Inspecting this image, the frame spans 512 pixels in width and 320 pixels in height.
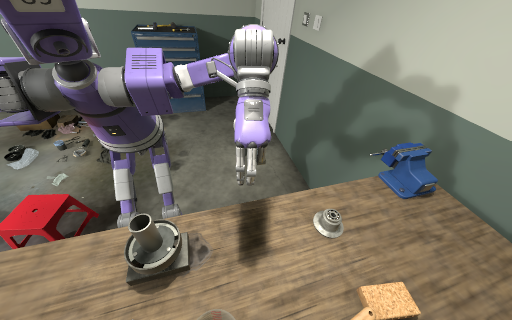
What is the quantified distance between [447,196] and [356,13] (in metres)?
1.04

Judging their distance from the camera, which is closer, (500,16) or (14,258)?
(14,258)

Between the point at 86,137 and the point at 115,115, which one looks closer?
the point at 115,115

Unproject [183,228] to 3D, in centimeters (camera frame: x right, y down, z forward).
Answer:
(-20.7, 19.5, 55.1)

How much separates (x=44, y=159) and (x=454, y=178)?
3088 millimetres

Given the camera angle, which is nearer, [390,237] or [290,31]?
[390,237]

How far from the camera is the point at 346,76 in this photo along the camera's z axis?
1222 millimetres

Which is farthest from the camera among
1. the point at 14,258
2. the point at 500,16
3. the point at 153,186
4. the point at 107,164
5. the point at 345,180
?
the point at 107,164

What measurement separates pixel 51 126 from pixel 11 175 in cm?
77.8

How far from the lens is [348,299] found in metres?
0.45

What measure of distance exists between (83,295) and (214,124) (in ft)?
7.56

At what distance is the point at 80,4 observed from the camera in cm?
211.6

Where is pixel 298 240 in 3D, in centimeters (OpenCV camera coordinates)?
(12.1, 22.8, 54.8)

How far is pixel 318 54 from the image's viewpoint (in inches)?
57.31

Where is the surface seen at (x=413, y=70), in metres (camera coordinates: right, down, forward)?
(0.692, -0.393, 0.848)

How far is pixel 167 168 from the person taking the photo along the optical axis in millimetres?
1021

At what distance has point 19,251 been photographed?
478 millimetres

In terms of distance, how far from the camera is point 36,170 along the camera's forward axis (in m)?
1.79

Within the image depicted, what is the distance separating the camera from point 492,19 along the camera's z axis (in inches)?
24.03

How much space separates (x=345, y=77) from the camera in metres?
1.23

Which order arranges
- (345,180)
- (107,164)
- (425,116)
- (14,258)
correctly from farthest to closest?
(107,164), (345,180), (425,116), (14,258)

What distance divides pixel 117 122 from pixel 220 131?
1780mm

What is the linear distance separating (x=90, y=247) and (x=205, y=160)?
5.168ft
